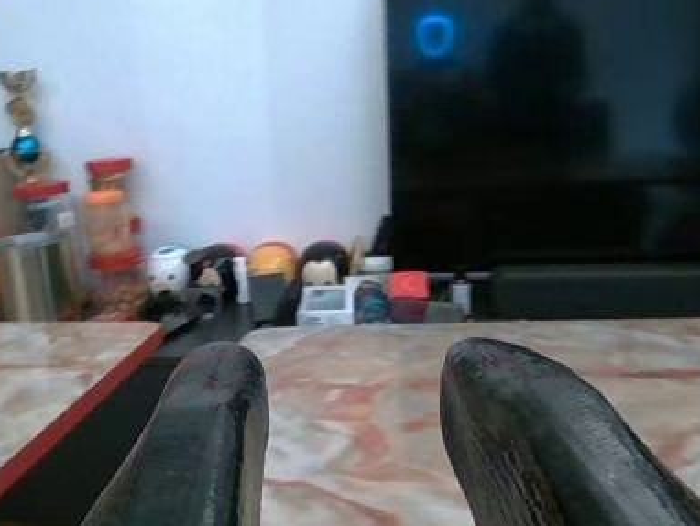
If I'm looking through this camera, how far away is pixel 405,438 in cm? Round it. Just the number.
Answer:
48
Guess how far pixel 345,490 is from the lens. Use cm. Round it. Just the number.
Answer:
42
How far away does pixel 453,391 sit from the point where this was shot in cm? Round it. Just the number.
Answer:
10
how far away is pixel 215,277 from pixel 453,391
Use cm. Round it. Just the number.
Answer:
129
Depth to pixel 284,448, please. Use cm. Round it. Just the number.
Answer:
48
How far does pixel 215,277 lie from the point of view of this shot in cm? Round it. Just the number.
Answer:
136
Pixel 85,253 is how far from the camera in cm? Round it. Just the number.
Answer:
132
